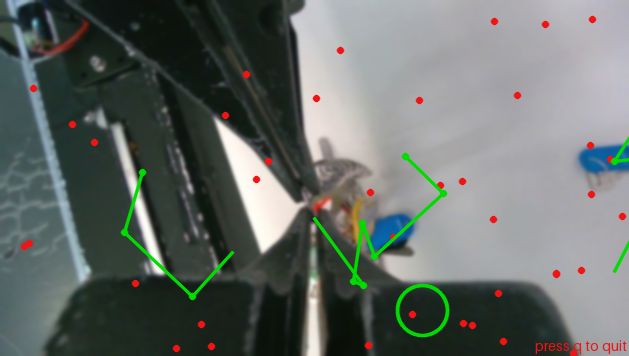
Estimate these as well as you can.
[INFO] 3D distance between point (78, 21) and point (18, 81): 8.7 centimetres.
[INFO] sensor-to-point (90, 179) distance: 30.2 centimetres.
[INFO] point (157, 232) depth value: 29.6 centimetres.
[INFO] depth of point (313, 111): 30.0 centimetres.
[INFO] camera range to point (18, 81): 32.2 centimetres.
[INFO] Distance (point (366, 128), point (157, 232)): 21.7 centimetres.
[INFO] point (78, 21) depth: 31.9 centimetres.
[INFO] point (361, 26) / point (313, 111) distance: 9.7 centimetres.
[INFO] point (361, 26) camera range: 30.8 centimetres.
